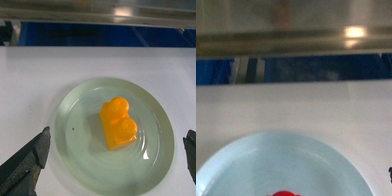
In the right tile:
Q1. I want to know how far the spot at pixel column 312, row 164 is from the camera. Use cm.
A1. Somewhere near 28.1 centimetres.

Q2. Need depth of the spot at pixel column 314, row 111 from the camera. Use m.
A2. Its depth is about 0.336 metres.

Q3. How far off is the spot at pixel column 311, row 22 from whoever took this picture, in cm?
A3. Depth: 27.7 centimetres.

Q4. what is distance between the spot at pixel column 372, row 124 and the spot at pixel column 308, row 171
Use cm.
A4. Just about 10.4 centimetres.

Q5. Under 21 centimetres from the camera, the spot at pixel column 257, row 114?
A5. No.

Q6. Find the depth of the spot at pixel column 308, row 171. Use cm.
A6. I'd say 27.5 centimetres.

